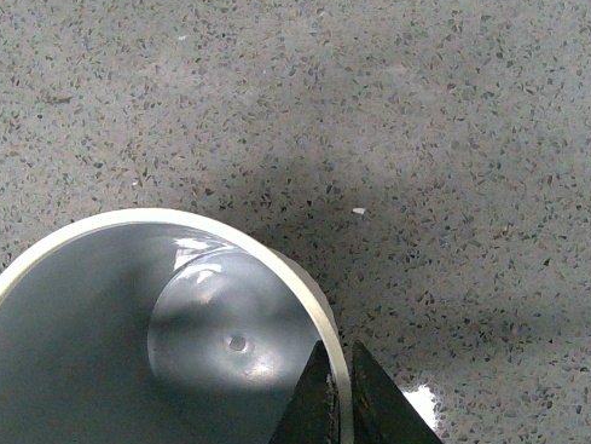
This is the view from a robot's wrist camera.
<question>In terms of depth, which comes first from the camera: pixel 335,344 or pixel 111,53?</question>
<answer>pixel 335,344</answer>
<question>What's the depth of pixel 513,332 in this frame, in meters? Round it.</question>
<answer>roughly 0.18 metres</answer>
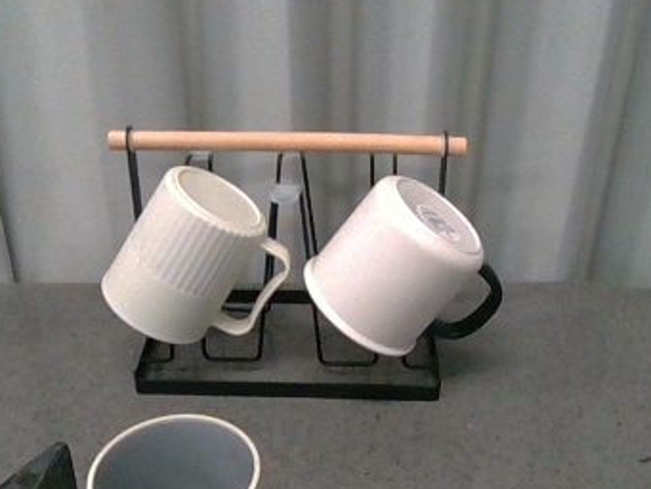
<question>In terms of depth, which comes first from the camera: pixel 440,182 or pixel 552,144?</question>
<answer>pixel 440,182</answer>
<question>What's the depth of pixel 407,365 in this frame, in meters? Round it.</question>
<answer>roughly 0.59 metres</answer>
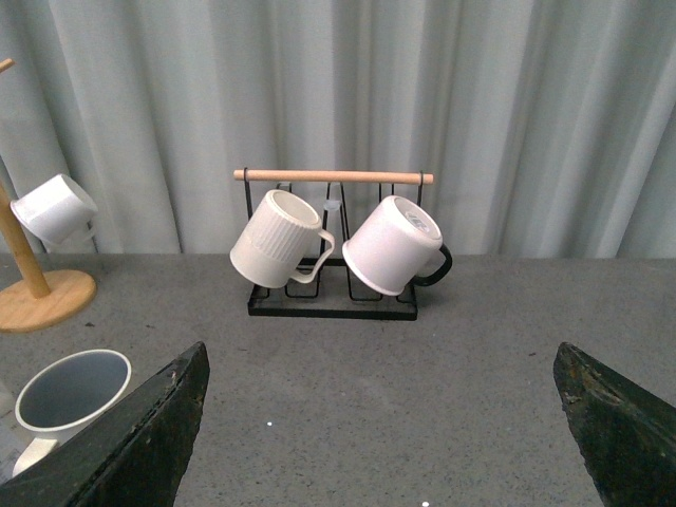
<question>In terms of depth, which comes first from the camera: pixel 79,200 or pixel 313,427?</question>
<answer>pixel 313,427</answer>
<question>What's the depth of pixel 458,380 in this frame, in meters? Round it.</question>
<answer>roughly 0.47 metres</answer>
